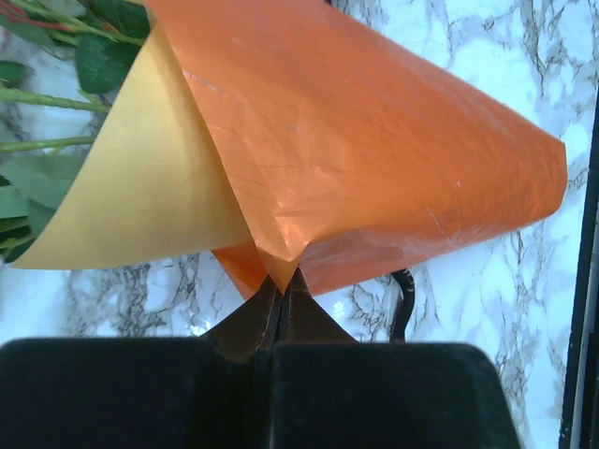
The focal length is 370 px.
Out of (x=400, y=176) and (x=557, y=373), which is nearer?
(x=400, y=176)

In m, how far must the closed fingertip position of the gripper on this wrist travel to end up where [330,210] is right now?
0.046

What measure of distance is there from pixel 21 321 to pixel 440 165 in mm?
275

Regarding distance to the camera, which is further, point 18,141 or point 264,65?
point 18,141

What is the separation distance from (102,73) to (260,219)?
0.574 ft

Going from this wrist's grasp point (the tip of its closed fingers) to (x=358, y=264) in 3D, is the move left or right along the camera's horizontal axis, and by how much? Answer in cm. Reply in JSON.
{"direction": "right", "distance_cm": 3.2}

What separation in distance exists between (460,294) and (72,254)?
11.42 inches

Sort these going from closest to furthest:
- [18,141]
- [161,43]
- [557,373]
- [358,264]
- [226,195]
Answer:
[161,43] < [226,195] < [358,264] < [18,141] < [557,373]

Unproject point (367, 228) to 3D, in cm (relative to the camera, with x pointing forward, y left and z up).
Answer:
(12.4, -2.2, 0.0)

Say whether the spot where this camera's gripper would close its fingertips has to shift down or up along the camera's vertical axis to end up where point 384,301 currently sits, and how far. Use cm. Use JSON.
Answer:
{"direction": "down", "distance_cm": 4.0}

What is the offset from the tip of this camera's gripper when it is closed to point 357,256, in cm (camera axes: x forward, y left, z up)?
(0.5, -3.0, 0.7)

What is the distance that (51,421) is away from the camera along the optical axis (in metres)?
0.030

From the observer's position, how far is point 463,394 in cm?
3.1

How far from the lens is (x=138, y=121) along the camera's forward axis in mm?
105

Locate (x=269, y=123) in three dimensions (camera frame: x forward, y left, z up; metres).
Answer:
(0.110, 0.010, 0.032)

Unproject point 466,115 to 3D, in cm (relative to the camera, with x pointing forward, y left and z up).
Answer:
(18.1, -8.2, 5.7)

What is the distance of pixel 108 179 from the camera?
0.358 feet

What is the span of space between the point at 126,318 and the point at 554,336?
0.369 m

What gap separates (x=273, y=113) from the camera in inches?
4.38

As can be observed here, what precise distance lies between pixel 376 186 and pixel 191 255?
17.8 centimetres

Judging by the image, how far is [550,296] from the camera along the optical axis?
335mm

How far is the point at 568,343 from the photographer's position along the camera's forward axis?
1.120ft

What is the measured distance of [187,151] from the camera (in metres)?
0.112

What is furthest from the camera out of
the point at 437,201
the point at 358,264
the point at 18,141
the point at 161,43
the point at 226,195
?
the point at 18,141

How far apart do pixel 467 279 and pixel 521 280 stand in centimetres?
5.7

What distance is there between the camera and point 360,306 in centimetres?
29.3

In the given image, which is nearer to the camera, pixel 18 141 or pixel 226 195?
pixel 226 195
